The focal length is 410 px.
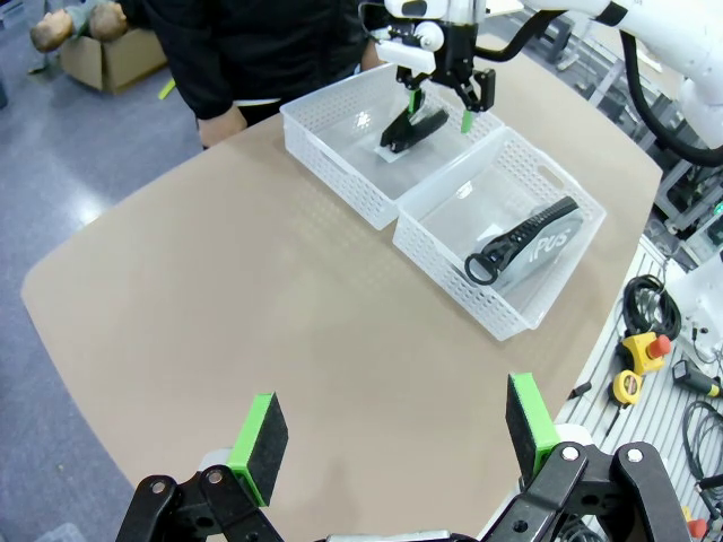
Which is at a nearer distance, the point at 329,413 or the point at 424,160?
the point at 329,413

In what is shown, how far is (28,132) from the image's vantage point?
1594 millimetres

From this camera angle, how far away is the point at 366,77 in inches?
23.55

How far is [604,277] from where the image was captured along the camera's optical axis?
600 millimetres

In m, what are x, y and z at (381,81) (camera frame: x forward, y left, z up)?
(0.631, -0.030, 0.327)

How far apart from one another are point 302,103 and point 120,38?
179.3 cm

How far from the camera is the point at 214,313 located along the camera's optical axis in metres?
0.44

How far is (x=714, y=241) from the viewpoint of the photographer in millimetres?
2207

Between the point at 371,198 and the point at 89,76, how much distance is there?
2.22 m

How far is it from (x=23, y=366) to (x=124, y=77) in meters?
1.56

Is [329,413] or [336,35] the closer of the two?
[329,413]

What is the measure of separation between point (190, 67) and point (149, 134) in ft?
4.68

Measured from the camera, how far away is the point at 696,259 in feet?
6.82

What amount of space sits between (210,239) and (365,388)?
0.851 ft

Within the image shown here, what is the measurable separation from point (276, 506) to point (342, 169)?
0.39 meters

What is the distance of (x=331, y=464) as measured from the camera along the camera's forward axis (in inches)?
15.32

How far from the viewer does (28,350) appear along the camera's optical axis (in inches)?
44.59

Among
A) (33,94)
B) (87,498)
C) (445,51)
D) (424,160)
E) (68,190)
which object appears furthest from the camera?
(33,94)

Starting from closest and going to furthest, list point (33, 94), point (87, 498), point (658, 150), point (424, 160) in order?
point (424, 160) < point (87, 498) < point (33, 94) < point (658, 150)

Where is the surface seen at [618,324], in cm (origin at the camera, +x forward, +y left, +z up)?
(73.8, -53.3, -9.8)

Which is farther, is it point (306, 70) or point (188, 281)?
point (306, 70)

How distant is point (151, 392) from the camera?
1.254ft

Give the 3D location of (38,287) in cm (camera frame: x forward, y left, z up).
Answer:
(39.8, 40.5, -1.2)
